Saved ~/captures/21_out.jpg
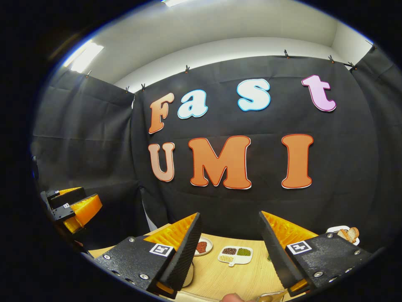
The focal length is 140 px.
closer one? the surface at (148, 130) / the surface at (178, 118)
The surface at (178, 118)
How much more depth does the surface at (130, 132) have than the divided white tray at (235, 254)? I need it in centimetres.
60 cm
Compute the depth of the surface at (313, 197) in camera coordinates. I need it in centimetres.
43 cm
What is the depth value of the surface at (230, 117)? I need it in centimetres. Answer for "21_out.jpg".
67 cm
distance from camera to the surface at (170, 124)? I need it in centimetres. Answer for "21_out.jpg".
87 cm
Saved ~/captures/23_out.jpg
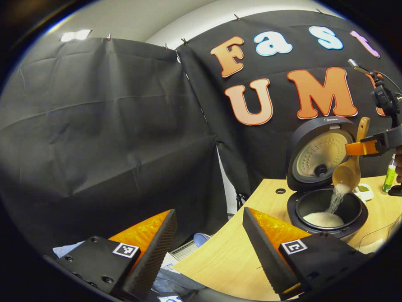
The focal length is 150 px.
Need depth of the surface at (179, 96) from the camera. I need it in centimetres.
94 cm
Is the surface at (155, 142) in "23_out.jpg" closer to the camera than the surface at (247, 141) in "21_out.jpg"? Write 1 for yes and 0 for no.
0
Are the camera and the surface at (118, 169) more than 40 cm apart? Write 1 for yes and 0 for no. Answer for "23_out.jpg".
1
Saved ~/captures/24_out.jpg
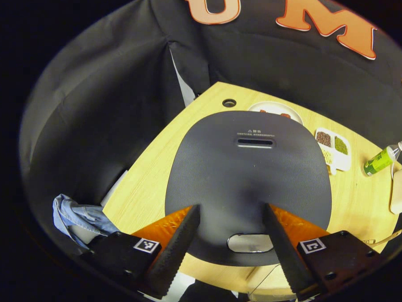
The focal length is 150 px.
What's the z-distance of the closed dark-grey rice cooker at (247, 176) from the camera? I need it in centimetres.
15 cm
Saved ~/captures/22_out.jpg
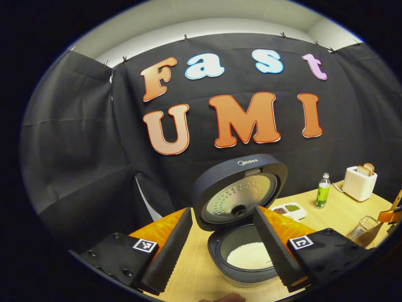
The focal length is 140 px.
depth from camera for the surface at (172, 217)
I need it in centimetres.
12 cm
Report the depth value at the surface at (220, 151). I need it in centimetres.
69 cm
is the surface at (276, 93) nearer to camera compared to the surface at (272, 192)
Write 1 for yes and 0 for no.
0
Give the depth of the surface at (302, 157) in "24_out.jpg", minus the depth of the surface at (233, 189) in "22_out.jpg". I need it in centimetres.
-10 cm
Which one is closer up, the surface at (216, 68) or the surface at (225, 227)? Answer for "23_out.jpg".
The surface at (225, 227)
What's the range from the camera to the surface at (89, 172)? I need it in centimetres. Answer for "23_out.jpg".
45 cm
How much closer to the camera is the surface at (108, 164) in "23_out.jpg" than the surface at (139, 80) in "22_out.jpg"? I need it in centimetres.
24 cm
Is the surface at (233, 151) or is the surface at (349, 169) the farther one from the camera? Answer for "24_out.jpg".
The surface at (349, 169)
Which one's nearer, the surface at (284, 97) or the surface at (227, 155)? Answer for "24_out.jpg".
The surface at (227, 155)
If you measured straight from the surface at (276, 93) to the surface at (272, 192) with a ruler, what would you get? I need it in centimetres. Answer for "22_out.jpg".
60 cm
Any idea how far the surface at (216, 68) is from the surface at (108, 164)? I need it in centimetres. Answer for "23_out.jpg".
96 cm
